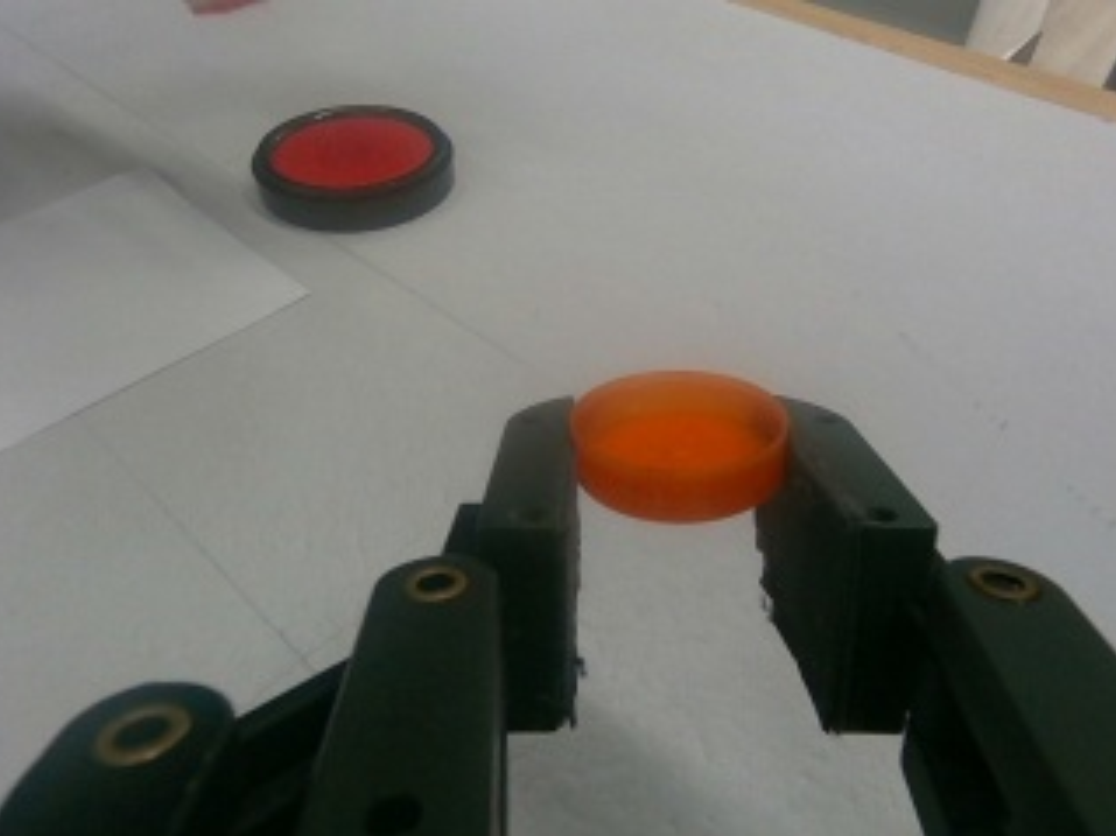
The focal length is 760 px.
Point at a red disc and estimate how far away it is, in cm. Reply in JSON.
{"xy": [351, 152], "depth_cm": 26.7}
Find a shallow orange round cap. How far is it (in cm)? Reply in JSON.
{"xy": [680, 428], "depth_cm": 9.1}
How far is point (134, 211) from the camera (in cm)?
25.5
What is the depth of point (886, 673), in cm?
6.8
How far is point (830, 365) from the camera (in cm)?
21.7
